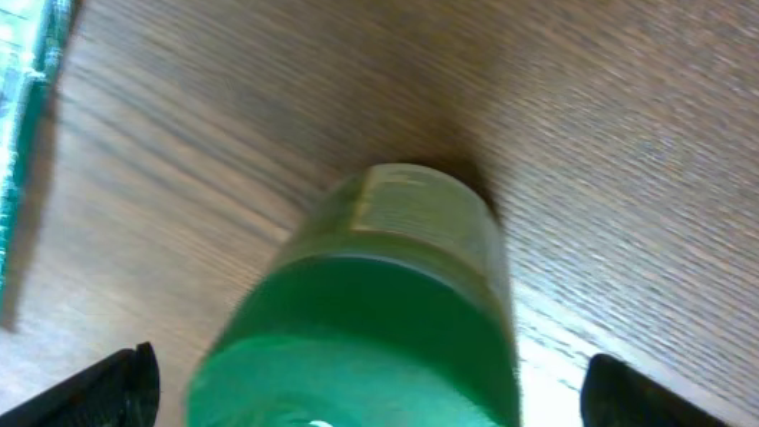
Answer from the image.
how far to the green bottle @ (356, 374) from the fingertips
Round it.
It measures 0.02 meters.

